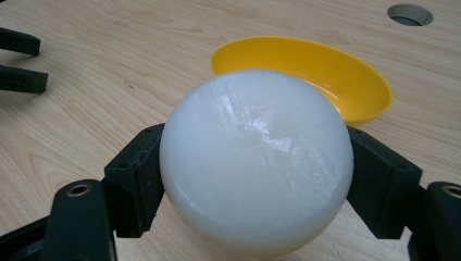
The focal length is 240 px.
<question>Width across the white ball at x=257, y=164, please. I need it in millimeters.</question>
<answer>61</answer>
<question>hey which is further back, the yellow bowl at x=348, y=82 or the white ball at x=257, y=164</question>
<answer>yellow bowl</answer>
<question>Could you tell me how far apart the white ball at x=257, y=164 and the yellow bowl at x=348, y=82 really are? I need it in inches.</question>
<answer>5.8</answer>
